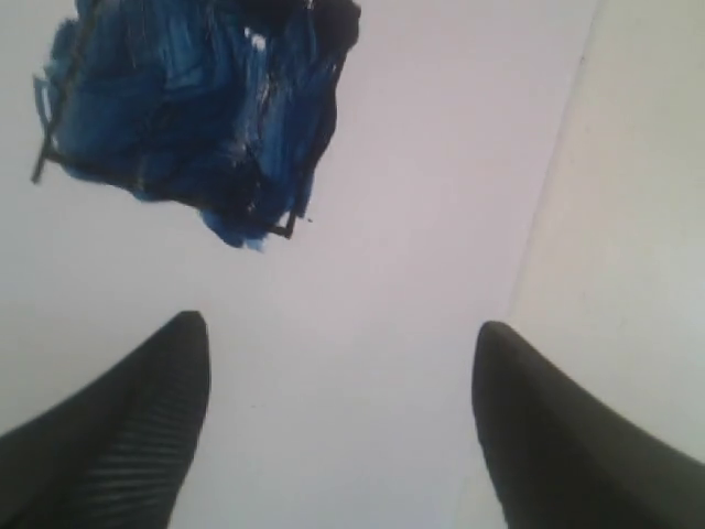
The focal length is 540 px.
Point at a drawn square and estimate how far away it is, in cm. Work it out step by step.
Position in the image: (188, 110)
Edges: (47, 62), (333, 133)
Apparent size = sqrt((333 - 47)**2 + (133 - 62)**2) = 295 px
Actual size ~ 9.9 cm
Depth = focal length * actual size / apparent size = 540 * 9.9 / 295 = 18.1 cm
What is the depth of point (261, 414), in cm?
18.0
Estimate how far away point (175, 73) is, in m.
0.187
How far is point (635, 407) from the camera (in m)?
0.190
